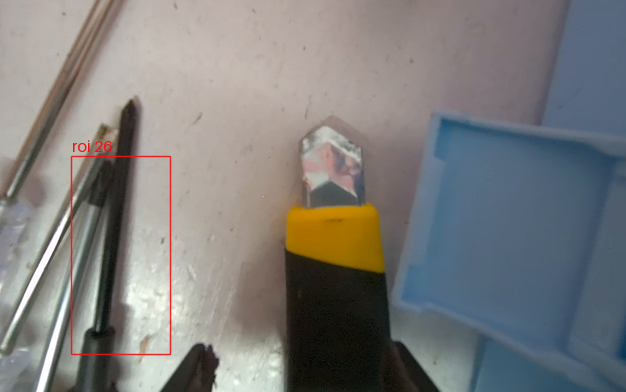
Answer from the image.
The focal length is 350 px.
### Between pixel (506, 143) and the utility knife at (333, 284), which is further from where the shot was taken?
The utility knife at (333, 284)

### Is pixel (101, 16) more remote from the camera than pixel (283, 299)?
No

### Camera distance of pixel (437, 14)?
~10.7 cm

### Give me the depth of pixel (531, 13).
~11.1 cm

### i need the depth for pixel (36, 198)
~10.2 cm

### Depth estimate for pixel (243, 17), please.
~10.0 cm

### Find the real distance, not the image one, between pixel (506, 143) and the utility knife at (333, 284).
~5.7 cm

